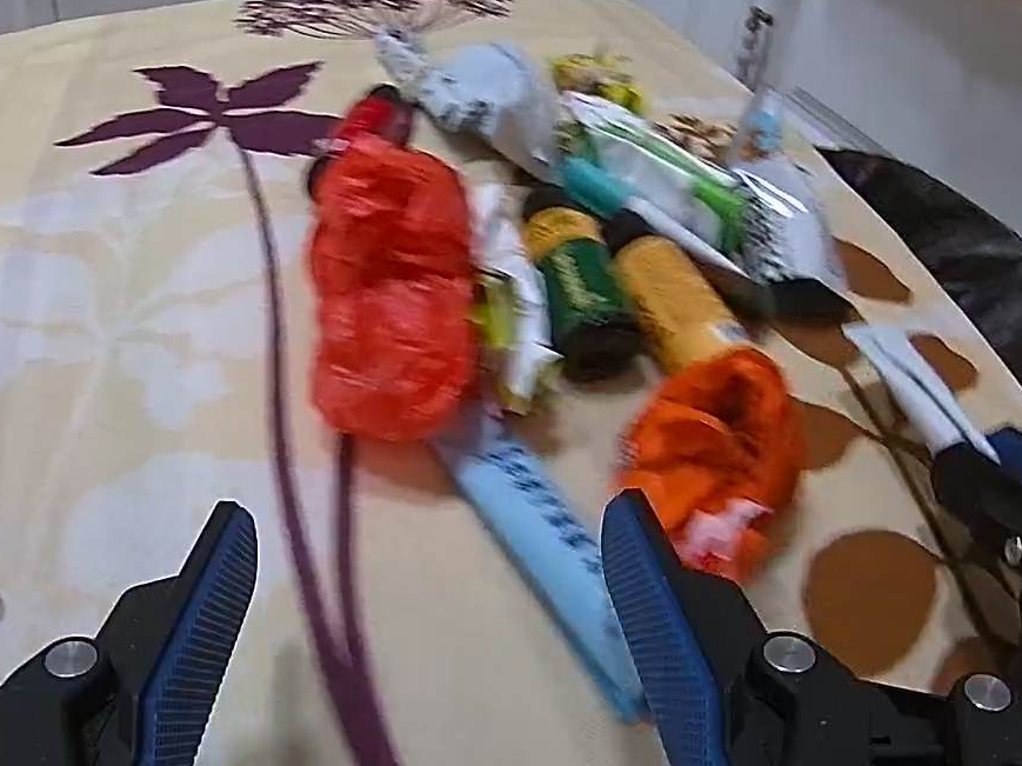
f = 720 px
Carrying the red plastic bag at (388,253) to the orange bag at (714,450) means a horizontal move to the right in the frame.
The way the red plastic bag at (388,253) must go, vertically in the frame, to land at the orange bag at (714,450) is down.
